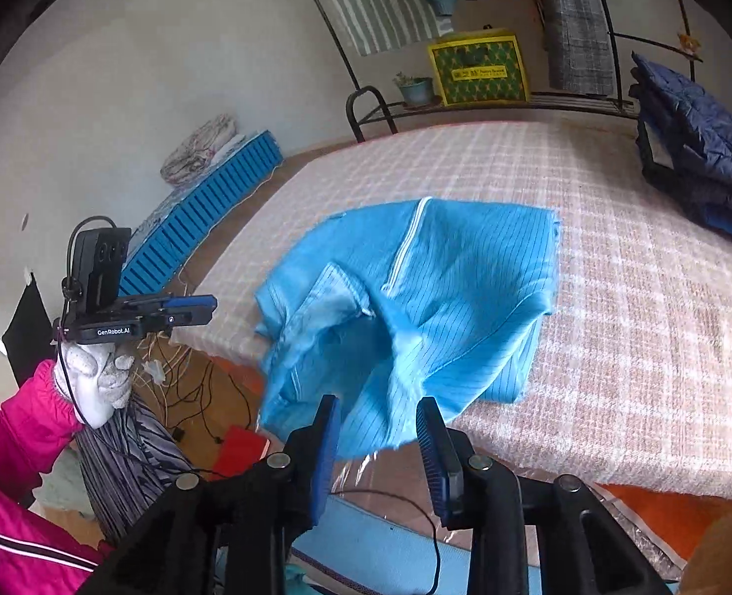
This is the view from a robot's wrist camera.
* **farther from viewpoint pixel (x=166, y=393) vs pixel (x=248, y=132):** pixel (x=248, y=132)
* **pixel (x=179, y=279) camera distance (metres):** 1.578
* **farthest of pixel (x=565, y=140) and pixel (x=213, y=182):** pixel (x=213, y=182)
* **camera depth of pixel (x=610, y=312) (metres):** 0.223
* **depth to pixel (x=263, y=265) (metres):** 0.547
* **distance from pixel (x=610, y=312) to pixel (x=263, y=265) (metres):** 0.540
